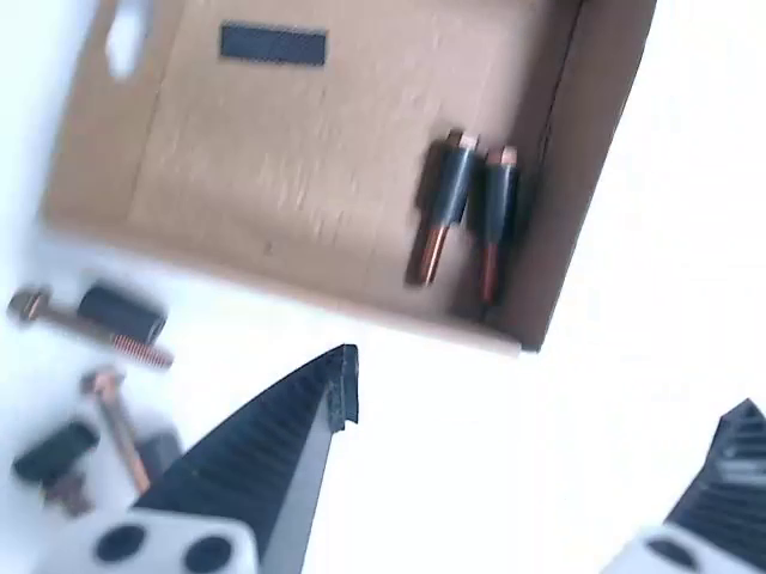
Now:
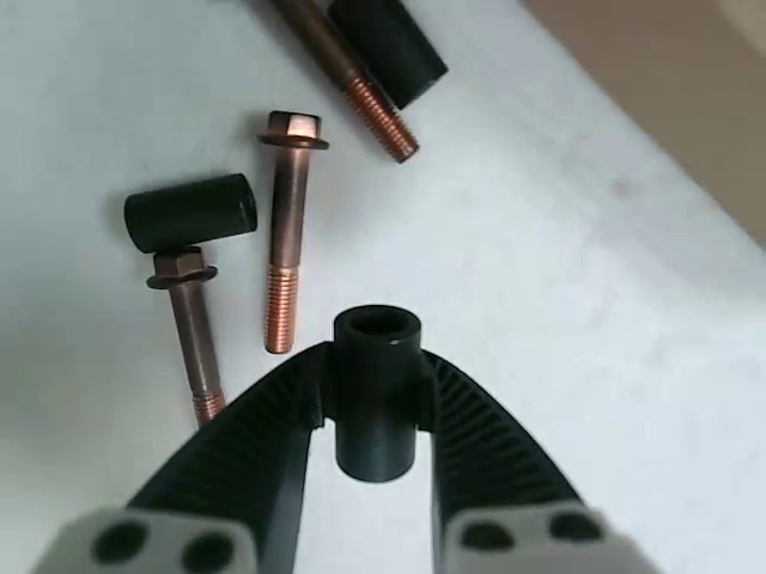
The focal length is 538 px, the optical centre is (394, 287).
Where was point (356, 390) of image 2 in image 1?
hidden
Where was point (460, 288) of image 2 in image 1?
hidden
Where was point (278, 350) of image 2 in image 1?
hidden
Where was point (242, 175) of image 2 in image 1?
[77, 421]
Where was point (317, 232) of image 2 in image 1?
[141, 427]
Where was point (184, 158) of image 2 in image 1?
[44, 418]
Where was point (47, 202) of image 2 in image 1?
out of view
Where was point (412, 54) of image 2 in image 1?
[137, 314]
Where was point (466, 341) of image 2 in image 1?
hidden
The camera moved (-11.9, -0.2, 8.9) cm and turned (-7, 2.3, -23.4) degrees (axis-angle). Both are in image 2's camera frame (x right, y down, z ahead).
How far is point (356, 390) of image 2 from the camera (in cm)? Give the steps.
In image 1: hidden, so can't triangulate
Depth by eye ≈ 12.4 cm
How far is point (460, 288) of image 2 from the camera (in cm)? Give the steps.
In image 1: hidden, so can't triangulate
Depth by eye ≈ 17.9 cm
